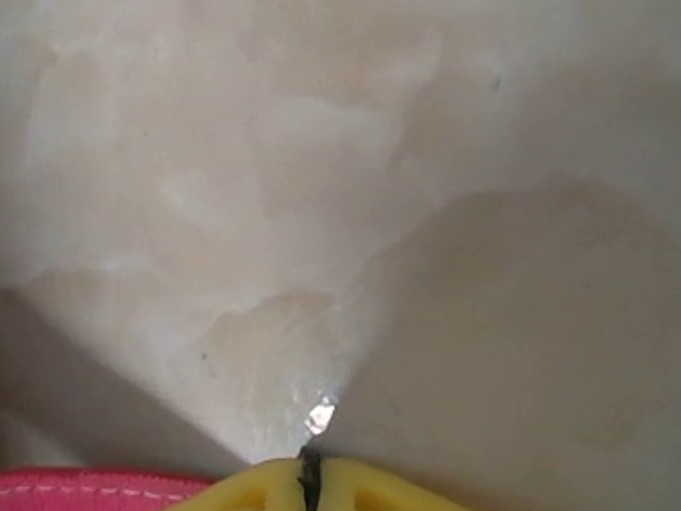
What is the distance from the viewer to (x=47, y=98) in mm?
104

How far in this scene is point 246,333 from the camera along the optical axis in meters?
0.097

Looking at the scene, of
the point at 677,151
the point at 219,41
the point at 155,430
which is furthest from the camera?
the point at 155,430

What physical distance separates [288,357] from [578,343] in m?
0.034

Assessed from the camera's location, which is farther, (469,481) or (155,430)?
(155,430)

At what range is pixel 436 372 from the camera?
0.278ft

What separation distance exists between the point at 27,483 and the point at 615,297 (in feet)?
0.285

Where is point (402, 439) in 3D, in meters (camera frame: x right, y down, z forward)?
(0.007, 0.020, 0.089)

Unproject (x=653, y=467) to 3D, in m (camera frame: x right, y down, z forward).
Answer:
(0.029, 0.019, 0.076)

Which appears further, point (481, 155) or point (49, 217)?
point (49, 217)

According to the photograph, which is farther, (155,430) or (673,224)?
(155,430)

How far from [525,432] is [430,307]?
0.61 inches

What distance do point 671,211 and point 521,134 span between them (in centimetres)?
1.4

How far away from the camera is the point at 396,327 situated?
8.6cm

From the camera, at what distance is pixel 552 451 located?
0.264 feet

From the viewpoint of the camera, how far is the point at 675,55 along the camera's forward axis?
6.5cm

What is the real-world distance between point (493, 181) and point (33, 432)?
87 millimetres

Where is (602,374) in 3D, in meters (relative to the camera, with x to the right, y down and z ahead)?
(0.024, 0.011, 0.076)

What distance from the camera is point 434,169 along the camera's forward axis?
7.9cm

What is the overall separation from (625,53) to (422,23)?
19 mm

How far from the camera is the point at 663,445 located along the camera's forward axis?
0.245 ft

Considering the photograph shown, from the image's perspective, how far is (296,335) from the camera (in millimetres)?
93

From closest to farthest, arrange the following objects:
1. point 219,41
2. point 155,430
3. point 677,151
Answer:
point 677,151
point 219,41
point 155,430
